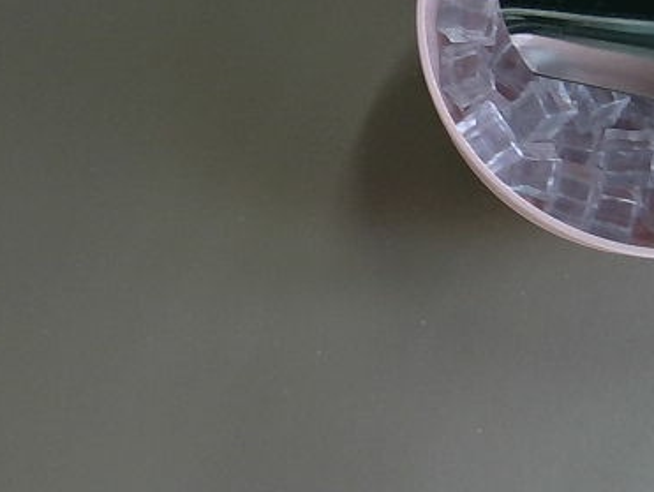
What's the distance to point (499, 34) from the camera position? Answer: 35.6 cm
Depth check: is point (478, 11) in front of point (406, 246) from the camera's point of view? (yes/no) Answer: yes
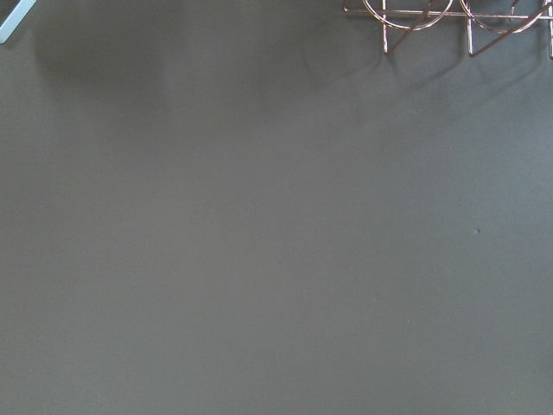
What's the distance to point (155, 201) from the camera position? Answer: 38.2 cm
